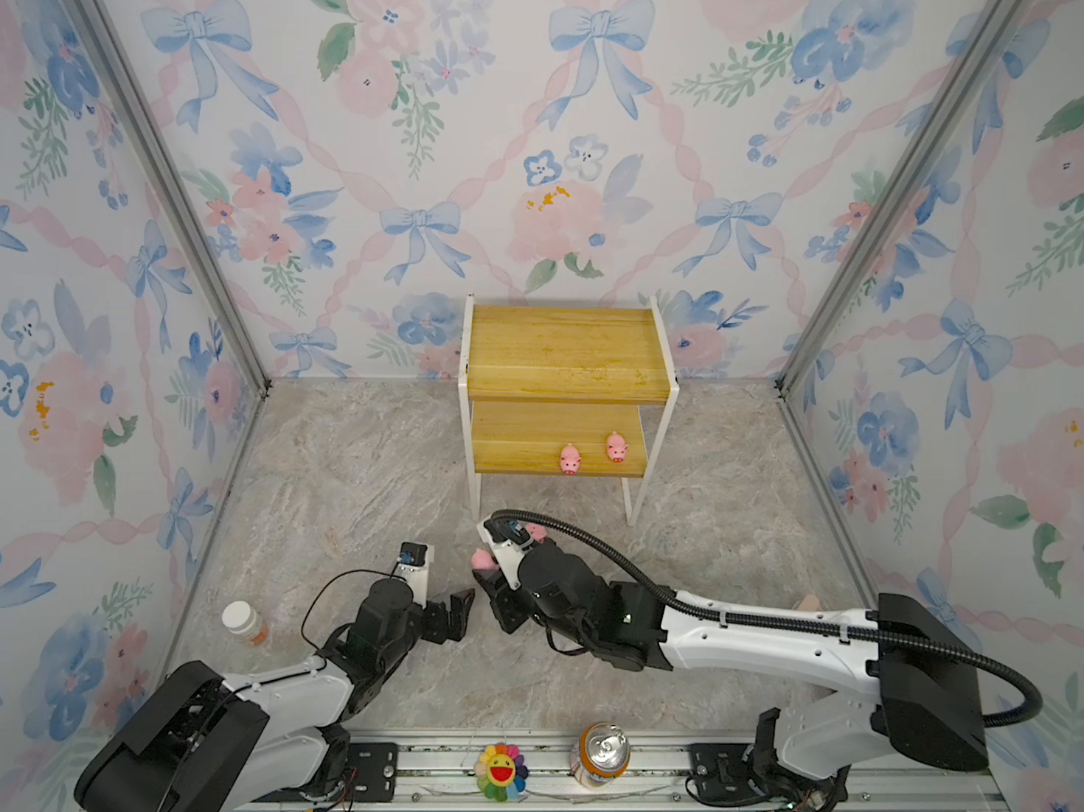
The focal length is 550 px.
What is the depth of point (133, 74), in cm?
78.8
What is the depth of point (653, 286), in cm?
107.3
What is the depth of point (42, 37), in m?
0.66
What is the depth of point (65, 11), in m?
0.70
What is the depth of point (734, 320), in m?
1.14
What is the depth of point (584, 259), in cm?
103.4
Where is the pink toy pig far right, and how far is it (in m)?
(617, 445), 0.884 m
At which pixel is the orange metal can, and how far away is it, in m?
(602, 755), 0.673 m
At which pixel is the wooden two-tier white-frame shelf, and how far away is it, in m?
(551, 390), 0.759 m
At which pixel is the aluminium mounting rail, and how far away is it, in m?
(457, 791), 0.747 m
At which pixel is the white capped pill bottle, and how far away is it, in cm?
(240, 617), 81.9 cm
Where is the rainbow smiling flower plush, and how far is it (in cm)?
(502, 771), 75.3 cm
